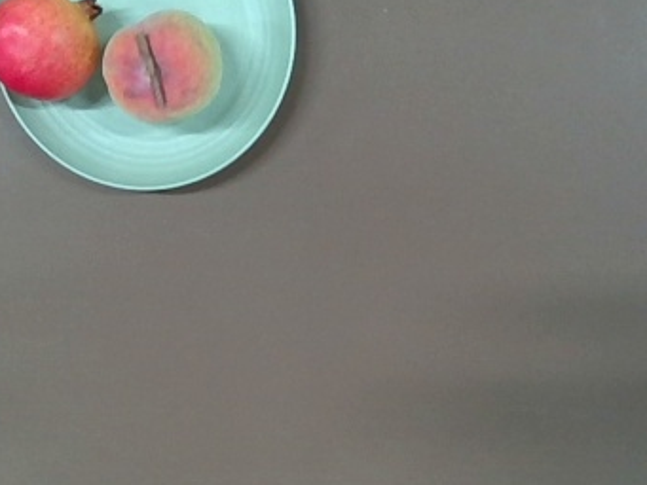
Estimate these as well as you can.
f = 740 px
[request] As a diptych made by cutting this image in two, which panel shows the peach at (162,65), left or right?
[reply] left
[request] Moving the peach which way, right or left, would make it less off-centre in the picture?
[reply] right
